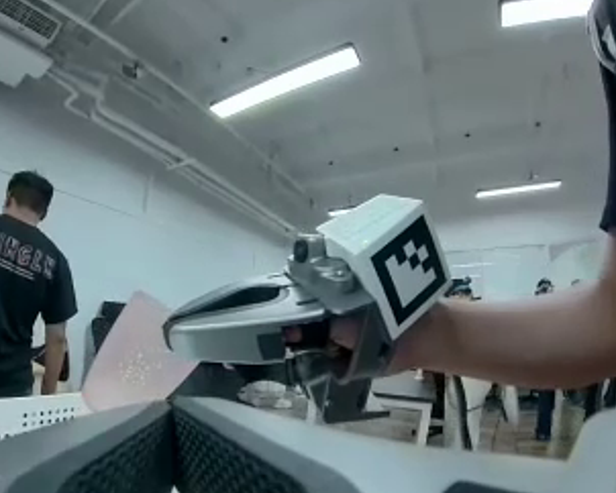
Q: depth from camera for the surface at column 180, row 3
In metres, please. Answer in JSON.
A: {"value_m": 2.110}
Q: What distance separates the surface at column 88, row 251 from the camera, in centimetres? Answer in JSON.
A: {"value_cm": 241.5}
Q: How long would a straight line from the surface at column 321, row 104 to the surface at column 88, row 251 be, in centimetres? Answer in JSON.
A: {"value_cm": 328.5}
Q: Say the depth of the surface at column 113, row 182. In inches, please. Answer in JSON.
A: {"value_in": 108.1}
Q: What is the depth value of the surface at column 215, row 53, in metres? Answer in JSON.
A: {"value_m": 2.782}
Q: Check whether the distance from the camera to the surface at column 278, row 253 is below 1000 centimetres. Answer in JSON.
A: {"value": true}
